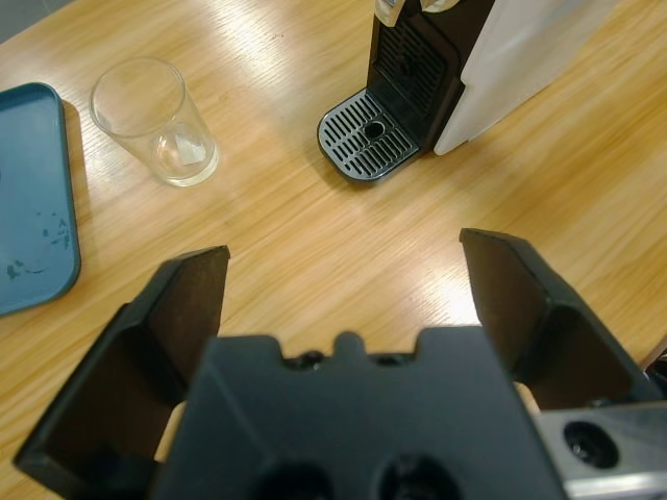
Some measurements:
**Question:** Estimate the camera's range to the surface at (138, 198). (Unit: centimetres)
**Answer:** Roughly 29.7 cm.

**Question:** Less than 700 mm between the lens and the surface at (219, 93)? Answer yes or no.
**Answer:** Yes.

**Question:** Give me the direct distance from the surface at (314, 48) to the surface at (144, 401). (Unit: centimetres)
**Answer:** Roughly 38.0 cm.

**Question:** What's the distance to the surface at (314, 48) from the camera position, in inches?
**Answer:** Roughly 13.3 in.

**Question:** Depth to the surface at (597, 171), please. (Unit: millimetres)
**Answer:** Roughly 315 mm.

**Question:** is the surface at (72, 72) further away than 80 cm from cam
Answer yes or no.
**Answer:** No.

